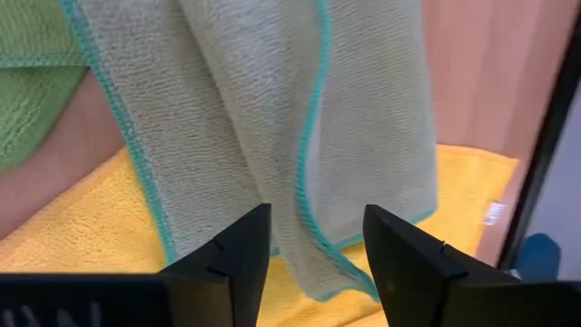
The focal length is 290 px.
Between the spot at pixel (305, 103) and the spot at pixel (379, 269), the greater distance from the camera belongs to the spot at pixel (305, 103).
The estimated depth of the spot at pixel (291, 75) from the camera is 134 millimeters.
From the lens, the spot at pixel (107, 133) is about 132 millimeters away.
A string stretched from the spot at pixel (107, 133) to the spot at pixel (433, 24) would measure 192 millimeters.
